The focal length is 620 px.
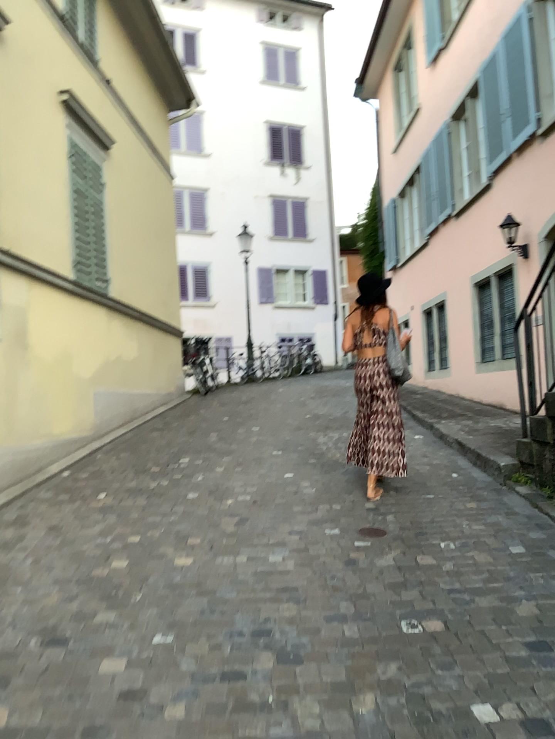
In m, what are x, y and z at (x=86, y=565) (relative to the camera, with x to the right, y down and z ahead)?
(-1.04, 1.12, 3.39)

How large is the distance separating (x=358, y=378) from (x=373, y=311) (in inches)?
20.6

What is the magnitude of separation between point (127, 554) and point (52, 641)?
36.6 inches

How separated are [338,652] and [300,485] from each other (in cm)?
238

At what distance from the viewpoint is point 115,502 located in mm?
4484

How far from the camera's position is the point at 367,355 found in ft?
15.5

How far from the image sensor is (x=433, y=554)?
3449 mm

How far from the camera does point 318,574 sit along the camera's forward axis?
323 centimetres

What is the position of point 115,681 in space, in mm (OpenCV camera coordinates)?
(-603, 1201, 2322)

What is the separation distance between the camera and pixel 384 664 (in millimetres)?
2412

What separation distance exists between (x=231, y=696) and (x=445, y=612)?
1093mm

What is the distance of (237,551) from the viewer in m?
3.56

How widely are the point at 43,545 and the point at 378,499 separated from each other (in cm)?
225

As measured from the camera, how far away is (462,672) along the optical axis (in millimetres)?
2354

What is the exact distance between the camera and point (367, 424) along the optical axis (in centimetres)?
474

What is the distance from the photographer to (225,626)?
2.71m

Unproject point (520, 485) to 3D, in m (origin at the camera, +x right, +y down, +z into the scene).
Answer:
(1.82, 0.92, 4.61)
